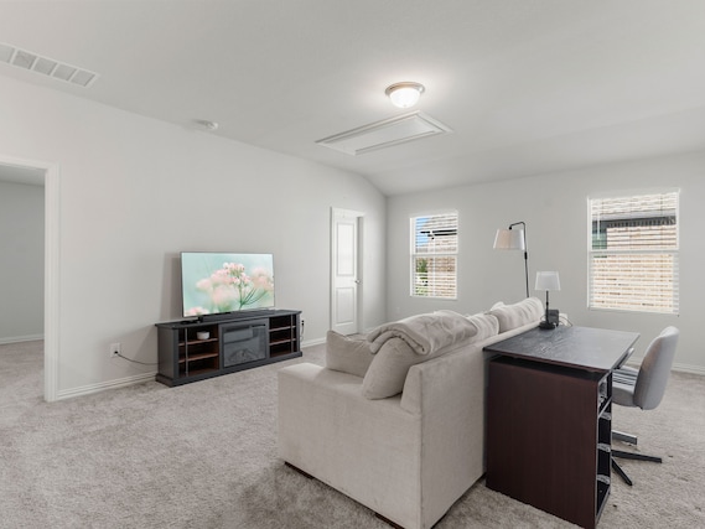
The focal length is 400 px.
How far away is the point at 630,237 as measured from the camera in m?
4.88

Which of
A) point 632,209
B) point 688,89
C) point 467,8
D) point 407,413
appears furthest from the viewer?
point 632,209

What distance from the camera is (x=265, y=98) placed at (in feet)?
11.6

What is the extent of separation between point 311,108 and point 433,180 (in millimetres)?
2962

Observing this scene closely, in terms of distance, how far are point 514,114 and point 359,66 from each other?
1809mm

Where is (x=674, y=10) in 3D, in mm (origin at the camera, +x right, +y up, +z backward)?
(1823, 1439, -2297)

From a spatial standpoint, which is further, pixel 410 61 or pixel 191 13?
pixel 410 61

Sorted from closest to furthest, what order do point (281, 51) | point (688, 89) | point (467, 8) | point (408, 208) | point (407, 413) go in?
1. point (407, 413)
2. point (467, 8)
3. point (281, 51)
4. point (688, 89)
5. point (408, 208)

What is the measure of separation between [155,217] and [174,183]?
42 cm

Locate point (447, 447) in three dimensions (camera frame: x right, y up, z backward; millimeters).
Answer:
(444, -856, -1866)

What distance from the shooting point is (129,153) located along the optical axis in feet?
12.7

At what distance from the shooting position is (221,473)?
2.26 metres

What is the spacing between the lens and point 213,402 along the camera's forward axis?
3421 millimetres

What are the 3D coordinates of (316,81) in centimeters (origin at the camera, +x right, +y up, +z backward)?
(-29, 148, -320)

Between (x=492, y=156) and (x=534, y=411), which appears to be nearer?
(x=534, y=411)

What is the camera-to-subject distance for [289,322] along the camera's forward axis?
5.03 m

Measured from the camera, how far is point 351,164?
19.4ft

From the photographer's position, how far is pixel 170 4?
2.23m

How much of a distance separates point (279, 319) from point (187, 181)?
193cm

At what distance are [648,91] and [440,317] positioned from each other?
298 cm

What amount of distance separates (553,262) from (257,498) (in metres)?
4.75

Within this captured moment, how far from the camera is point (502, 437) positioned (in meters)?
2.09

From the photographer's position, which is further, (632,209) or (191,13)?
(632,209)
